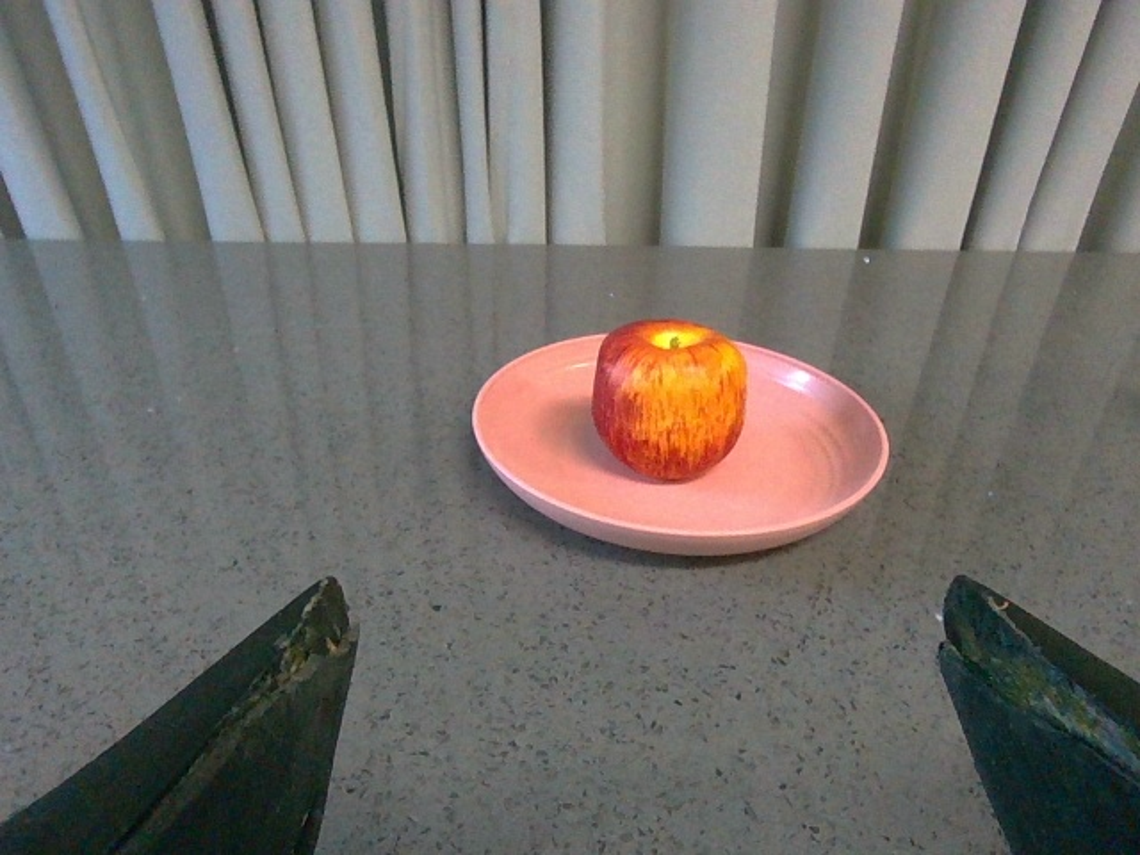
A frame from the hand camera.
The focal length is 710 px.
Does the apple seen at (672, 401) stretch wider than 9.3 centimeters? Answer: no
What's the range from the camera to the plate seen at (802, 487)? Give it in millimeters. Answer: approximately 329 millimeters
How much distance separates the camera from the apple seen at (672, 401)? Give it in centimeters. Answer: approximately 29.6 centimeters
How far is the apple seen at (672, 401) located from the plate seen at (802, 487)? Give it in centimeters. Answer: approximately 8.2 centimeters
